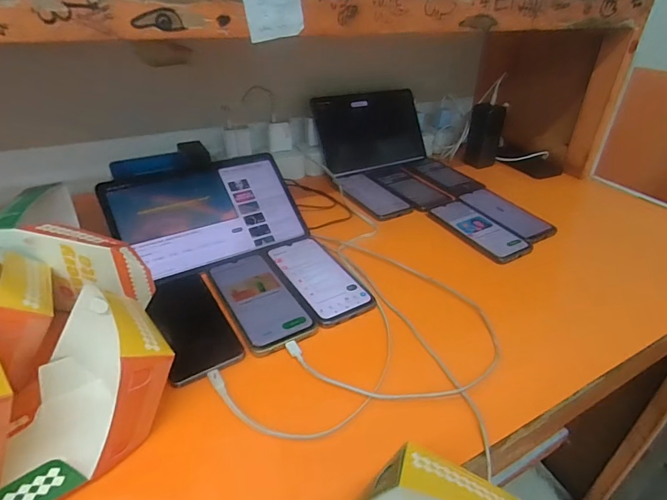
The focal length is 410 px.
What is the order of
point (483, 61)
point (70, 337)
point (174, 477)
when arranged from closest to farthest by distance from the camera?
point (174, 477) < point (70, 337) < point (483, 61)

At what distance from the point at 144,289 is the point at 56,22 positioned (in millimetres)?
259

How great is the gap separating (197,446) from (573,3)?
0.75 metres

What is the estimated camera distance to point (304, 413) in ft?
1.29

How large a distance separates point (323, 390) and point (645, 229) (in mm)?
676

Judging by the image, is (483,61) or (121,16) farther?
(483,61)

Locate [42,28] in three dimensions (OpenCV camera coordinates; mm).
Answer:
(-240, -183, 359)

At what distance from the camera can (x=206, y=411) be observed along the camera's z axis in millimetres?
394

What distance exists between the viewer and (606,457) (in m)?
0.92

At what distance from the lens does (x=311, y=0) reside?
0.44 meters

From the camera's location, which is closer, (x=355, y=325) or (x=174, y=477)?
(x=174, y=477)

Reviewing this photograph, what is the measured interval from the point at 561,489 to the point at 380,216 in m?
0.95

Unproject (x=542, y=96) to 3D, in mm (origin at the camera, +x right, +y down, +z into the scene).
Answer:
(457, -334, 875)

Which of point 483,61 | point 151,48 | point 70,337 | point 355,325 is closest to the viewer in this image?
point 70,337

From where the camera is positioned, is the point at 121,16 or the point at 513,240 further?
the point at 513,240

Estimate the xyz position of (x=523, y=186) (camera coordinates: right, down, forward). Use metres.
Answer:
(0.441, -0.148, 0.929)

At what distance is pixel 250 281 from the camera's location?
53.7 cm

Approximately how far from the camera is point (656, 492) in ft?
3.19

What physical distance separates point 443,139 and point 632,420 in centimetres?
73.0

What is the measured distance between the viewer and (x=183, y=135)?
0.77 meters

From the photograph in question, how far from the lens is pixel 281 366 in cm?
43.5

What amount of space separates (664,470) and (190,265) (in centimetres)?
119.1

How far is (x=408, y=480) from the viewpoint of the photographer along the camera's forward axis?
25.4cm
